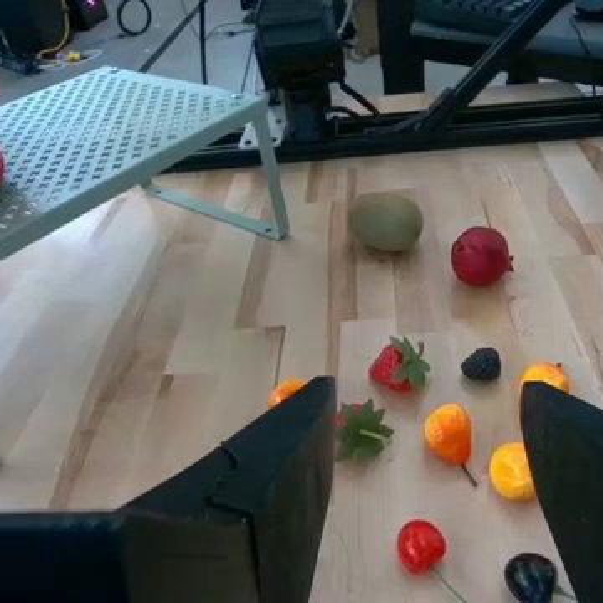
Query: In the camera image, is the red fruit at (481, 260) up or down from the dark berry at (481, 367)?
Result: up
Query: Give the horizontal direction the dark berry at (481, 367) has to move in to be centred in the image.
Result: left
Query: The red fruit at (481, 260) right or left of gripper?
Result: right
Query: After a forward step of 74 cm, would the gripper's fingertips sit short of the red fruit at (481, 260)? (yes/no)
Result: no
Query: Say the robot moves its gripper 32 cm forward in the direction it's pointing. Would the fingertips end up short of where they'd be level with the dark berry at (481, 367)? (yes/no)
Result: no
